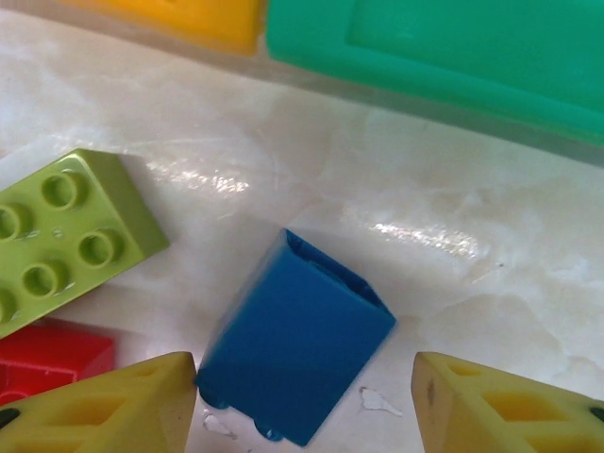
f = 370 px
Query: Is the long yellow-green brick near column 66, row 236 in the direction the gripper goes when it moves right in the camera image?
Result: no
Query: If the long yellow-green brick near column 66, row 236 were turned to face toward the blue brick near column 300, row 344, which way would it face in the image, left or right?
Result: right
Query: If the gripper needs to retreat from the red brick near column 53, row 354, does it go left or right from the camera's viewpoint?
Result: right
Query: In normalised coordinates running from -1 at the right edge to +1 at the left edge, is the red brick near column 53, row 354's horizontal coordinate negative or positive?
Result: positive
